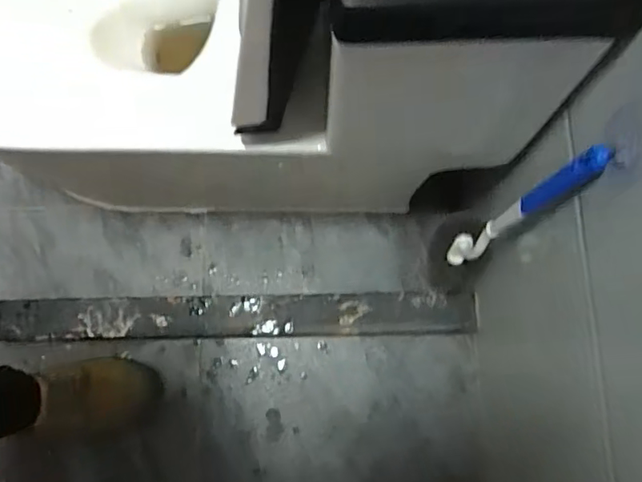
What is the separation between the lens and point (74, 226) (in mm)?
853

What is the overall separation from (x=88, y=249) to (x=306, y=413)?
1.367 feet

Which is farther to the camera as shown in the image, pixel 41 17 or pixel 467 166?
pixel 41 17

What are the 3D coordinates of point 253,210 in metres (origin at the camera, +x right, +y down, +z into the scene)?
(-0.106, -0.047, 0.857)

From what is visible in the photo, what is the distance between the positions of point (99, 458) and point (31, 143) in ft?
1.614

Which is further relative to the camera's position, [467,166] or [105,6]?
[105,6]

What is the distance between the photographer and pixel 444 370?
79.6 centimetres

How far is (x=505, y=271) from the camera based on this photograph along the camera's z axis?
30.47 inches

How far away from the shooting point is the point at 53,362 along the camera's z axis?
0.785 meters

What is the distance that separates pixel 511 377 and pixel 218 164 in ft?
1.731

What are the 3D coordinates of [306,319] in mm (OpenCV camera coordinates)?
(-21, 114, 787)

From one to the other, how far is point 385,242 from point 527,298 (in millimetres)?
217

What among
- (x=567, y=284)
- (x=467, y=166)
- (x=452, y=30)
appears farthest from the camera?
(x=567, y=284)

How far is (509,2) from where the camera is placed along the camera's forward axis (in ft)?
1.080

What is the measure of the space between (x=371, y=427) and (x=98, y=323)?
0.427m

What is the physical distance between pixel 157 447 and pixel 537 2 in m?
0.761

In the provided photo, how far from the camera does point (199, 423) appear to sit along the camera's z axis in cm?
80.8

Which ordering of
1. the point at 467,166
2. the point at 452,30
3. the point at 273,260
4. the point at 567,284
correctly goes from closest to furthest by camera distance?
the point at 452,30 → the point at 467,166 → the point at 567,284 → the point at 273,260

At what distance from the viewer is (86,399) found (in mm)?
811

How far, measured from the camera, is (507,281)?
0.777 m

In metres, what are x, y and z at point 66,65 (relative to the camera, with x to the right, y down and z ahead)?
(-0.305, -0.211, 0.655)

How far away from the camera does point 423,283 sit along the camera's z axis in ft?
2.643

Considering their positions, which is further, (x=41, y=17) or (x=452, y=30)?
(x=41, y=17)
